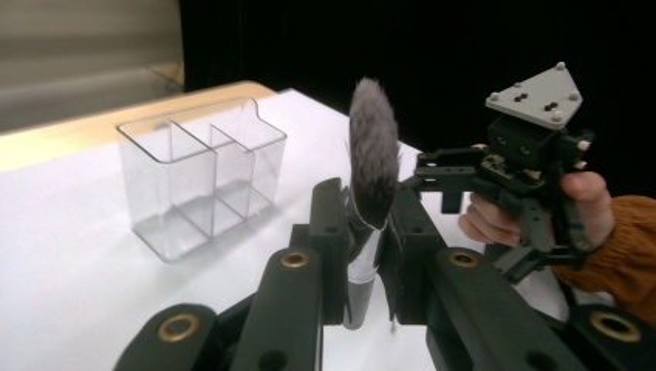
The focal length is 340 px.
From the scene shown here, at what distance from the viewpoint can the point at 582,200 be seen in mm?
228

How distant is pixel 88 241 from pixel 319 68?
924 millimetres

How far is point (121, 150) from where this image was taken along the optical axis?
24.1 cm

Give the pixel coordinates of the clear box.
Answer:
(201,175)

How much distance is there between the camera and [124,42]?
4.328 ft

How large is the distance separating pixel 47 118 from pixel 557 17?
161.4 centimetres

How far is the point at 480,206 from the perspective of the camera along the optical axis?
27.7 centimetres

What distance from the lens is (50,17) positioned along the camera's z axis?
1108 millimetres

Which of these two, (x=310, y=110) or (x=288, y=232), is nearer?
(x=288, y=232)

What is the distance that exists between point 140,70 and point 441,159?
4.952ft

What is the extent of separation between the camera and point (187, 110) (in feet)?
0.936

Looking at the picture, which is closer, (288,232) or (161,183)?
(161,183)

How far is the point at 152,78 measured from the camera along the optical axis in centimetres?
146.6

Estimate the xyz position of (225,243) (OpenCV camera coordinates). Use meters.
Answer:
(-0.092, 0.053, 0.304)

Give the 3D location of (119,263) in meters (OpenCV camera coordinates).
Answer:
(-0.163, 0.062, 0.262)

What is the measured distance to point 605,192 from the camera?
236 millimetres

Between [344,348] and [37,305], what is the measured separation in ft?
0.700

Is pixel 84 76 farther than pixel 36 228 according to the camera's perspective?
Yes

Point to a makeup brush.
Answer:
[373,155]
